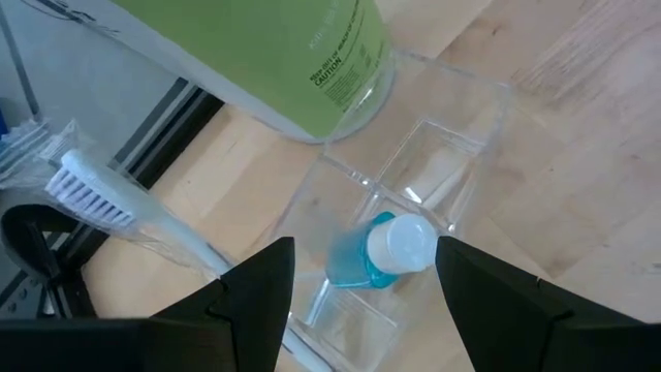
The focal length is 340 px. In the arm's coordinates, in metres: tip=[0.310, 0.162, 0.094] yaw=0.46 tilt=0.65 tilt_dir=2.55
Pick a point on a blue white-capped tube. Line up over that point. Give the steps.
Blue white-capped tube: at (387, 253)
Where the gripper would land: (376, 249)
Error right in the picture ≈ 0.004 m
Error up in the picture ≈ -0.001 m
Picture right, in the arm's axes = (cos(yaw), sin(yaw)) = (cos(0.46), sin(0.46)) = (0.896, 0.444)
Picture up, in the arm's axes = (-sin(yaw), cos(yaw)) = (-0.444, 0.896)
Move = error right × picture right + error up × picture up = 0.004 × (0.896, 0.444) + (-0.001) × (-0.444, 0.896) = (0.004, 0.001) m
Target = tip + move = (0.310, 0.162) + (0.004, 0.001) = (0.314, 0.163) m
Distance to move = √(0.004² + 0.001²) = 0.004 m
Lined up before moving (within 0.02 m)? 0.004 < 0.02, so yes
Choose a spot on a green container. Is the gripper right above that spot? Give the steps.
Green container: at (268, 57)
Where the gripper would land: (376, 249)
Error right in the picture ≈ -0.040 m
Error up in the picture ≈ 0.078 m
Picture right, in the arm's axes = (cos(yaw), sin(yaw)) = (cos(0.46), sin(0.46)) = (0.896, 0.444)
Picture up, in the arm's axes = (-sin(yaw), cos(yaw)) = (-0.444, 0.896)
Move = error right × picture right + error up × picture up = -0.040 × (0.896, 0.444) + 0.078 × (-0.444, 0.896) = (-0.070, 0.052) m
Target = tip + move = (0.310, 0.162) + (-0.070, 0.052) = (0.240, 0.214) m
Distance to move = √((-0.070)² + 0.052²) = 0.087 m
Lined up (within 0.02 m)? 0.087 ≥ 0.02, so no
